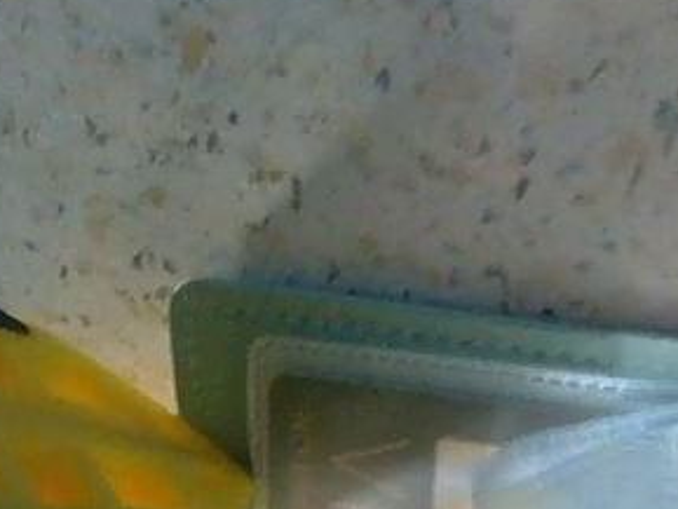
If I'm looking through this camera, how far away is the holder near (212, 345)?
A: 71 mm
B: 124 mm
B: 124 mm
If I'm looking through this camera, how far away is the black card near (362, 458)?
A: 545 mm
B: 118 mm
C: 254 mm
B: 118 mm
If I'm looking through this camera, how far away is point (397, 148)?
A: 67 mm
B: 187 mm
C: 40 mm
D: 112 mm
D: 112 mm
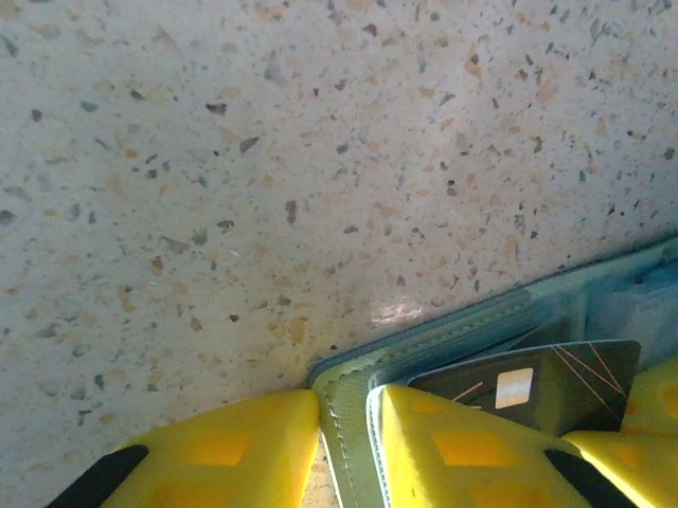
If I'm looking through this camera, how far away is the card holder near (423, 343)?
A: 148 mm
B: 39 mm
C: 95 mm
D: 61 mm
C: 95 mm
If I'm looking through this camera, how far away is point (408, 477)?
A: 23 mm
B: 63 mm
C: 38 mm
B: 63 mm
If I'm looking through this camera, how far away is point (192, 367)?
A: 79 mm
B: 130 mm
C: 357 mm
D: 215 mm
A: 79 mm
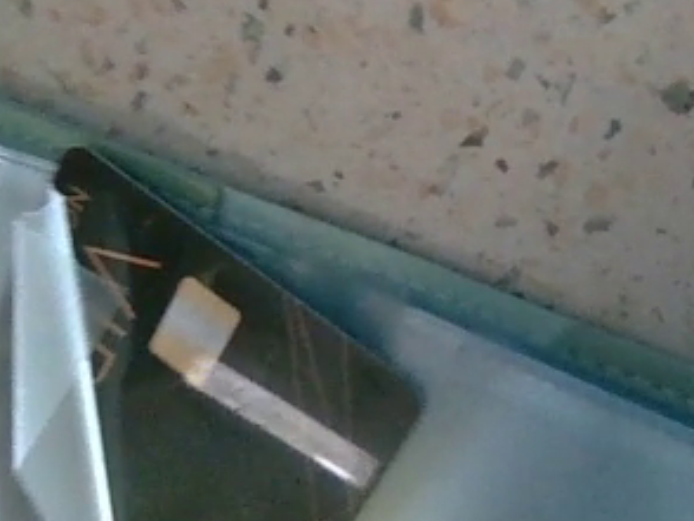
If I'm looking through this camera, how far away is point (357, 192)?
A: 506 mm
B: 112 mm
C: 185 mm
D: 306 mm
B: 112 mm
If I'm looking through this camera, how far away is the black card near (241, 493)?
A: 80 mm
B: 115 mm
B: 115 mm
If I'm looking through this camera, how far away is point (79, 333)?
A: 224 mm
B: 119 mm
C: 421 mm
B: 119 mm
